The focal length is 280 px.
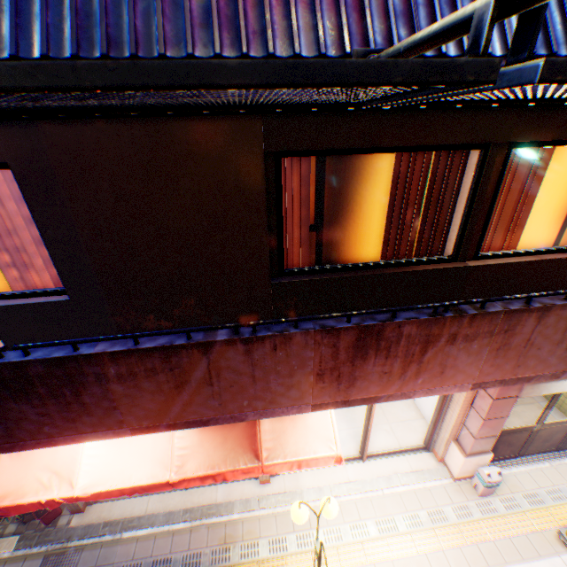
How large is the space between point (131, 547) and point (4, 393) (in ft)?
16.8

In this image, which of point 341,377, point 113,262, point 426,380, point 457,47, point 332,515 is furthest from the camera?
point 332,515

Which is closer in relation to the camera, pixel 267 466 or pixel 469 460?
pixel 267 466

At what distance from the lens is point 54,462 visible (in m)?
4.21

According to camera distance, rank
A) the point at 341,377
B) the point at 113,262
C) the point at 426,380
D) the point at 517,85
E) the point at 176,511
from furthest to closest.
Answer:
the point at 176,511, the point at 113,262, the point at 426,380, the point at 341,377, the point at 517,85

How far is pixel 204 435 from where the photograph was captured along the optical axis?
14.6 ft

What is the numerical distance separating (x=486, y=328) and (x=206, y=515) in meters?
6.50

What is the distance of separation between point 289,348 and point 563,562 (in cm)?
717

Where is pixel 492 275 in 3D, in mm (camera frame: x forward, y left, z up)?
(4379, -3223, 116)

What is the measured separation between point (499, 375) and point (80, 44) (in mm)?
4900

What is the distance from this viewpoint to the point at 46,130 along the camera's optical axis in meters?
2.80

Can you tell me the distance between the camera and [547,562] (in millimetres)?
5199

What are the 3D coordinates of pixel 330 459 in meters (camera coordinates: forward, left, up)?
(4.36, -0.73, -2.71)

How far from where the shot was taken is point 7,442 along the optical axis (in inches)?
114

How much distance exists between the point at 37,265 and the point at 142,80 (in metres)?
4.13

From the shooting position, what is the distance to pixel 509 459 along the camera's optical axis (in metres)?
6.77

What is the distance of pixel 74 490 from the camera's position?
397 centimetres

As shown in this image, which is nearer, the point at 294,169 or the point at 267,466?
the point at 294,169

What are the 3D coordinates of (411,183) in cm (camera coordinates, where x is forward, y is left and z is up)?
(390, -176, 137)

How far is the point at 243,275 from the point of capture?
383cm

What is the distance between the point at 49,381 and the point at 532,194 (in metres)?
6.47

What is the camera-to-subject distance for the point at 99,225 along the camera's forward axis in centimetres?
328

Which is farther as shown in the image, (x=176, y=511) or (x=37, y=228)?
(x=176, y=511)
